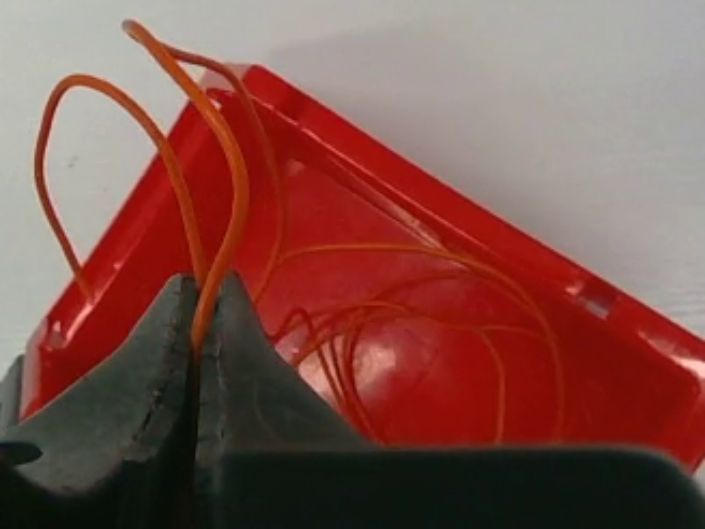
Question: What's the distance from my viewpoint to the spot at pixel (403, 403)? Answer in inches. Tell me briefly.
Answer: The distance from the camera to the spot at pixel (403, 403) is 11.1 in.

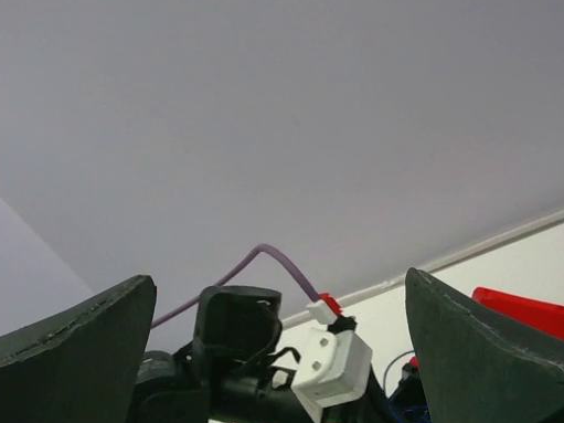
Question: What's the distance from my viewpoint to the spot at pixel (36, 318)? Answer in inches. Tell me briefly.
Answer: The distance from the camera to the spot at pixel (36, 318) is 35.1 in.

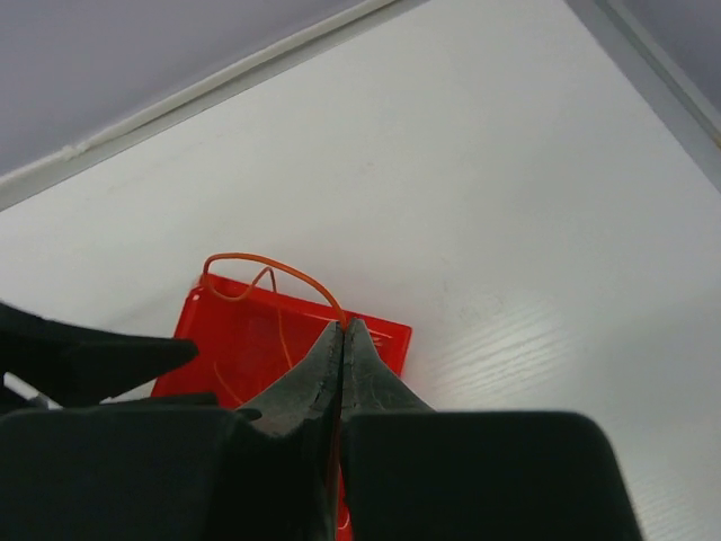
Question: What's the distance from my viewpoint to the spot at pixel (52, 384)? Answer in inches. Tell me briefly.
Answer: The distance from the camera to the spot at pixel (52, 384) is 8.3 in.

